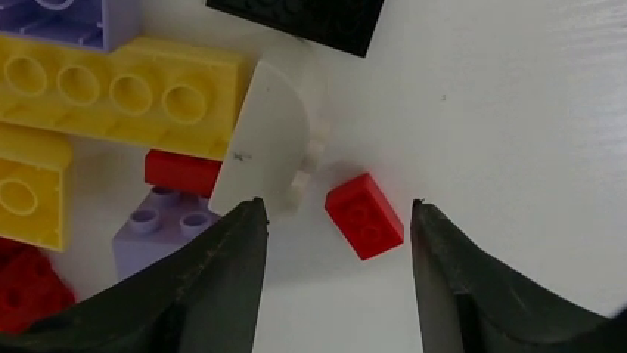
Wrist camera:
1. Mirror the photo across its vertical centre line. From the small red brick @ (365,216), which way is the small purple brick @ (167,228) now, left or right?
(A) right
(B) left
A
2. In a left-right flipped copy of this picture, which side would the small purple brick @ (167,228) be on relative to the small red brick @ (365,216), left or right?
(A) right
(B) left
A
